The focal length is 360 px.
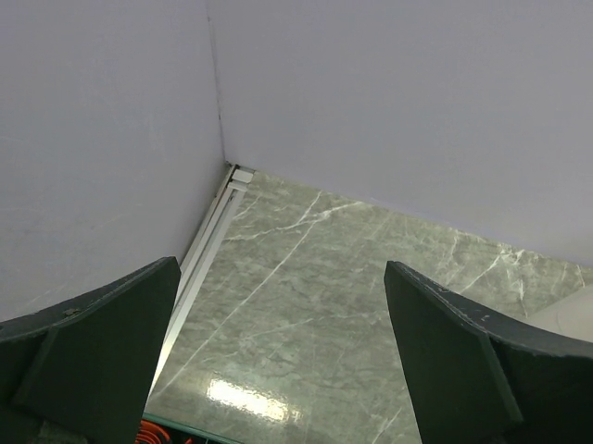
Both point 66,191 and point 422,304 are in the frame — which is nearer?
point 422,304

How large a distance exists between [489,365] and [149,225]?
0.41m

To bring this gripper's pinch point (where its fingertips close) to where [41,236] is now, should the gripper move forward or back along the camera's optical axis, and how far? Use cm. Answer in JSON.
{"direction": "forward", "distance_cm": 11.4}

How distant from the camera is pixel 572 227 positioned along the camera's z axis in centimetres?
50.9

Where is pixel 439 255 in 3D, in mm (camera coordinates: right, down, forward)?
(219, 48, 550)

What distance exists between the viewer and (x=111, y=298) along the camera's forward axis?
97 mm

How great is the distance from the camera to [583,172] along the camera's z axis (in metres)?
0.44

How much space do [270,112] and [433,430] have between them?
472 mm

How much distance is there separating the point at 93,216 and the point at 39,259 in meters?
0.06

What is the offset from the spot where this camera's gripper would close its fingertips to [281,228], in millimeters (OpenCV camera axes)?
(-15, -12, 404)

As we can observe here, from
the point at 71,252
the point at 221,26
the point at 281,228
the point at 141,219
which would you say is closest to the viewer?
the point at 71,252

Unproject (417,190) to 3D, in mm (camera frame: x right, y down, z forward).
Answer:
(183, -51, 544)

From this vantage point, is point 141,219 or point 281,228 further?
point 281,228

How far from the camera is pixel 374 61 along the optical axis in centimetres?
40.4

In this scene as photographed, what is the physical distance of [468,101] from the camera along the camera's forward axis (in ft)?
1.34

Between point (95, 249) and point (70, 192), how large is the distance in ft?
0.23

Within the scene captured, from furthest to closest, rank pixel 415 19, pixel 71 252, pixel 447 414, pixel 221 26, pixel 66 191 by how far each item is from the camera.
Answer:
pixel 221 26 → pixel 415 19 → pixel 71 252 → pixel 66 191 → pixel 447 414

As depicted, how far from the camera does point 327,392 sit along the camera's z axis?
0.44 m

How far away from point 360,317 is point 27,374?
458mm

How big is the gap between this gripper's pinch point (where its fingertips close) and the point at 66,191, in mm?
215

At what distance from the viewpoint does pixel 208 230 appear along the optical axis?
0.56 m

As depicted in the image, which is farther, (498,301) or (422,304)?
(498,301)

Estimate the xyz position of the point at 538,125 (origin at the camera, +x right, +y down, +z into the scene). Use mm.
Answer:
(275, -112, 405)

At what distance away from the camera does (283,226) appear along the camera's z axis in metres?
0.56

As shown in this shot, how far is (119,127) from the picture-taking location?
31.6 cm

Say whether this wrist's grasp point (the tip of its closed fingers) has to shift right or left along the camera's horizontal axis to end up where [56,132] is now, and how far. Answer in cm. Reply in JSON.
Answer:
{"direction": "left", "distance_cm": 16.0}

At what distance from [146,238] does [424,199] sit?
0.40 m
